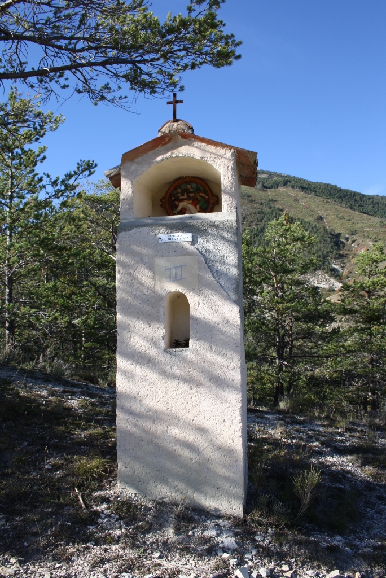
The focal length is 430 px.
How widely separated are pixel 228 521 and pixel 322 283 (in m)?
31.0

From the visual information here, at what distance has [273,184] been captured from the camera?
72375 mm

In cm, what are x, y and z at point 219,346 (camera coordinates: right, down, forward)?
(27, 60, 450)

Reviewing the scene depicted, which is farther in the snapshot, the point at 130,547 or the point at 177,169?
the point at 177,169

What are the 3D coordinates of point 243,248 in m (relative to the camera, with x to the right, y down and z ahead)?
(1.62, -1.31, 13.80)

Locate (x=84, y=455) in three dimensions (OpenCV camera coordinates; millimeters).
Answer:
(-1380, 2129, 5484)

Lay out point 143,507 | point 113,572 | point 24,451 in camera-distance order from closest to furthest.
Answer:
point 113,572
point 143,507
point 24,451

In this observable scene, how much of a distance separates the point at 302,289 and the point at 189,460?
9807 mm

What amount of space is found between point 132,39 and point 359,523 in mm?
6519

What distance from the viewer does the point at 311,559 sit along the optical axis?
377cm

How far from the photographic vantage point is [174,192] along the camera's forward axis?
18.2 ft

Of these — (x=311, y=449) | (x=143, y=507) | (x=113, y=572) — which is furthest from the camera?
(x=311, y=449)

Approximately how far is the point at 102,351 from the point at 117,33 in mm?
8408

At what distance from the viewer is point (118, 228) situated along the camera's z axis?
16.5 feet

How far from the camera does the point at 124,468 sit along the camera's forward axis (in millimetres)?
4648

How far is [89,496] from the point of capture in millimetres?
4598

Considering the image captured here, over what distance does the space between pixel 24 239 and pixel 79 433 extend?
13.7ft

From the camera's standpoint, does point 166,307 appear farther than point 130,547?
Yes

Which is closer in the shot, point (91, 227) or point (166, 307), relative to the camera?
point (166, 307)

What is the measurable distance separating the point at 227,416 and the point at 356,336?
981cm

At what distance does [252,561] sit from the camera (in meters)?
3.70

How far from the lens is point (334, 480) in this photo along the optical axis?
548cm

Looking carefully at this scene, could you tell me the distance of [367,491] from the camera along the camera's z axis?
17.3ft
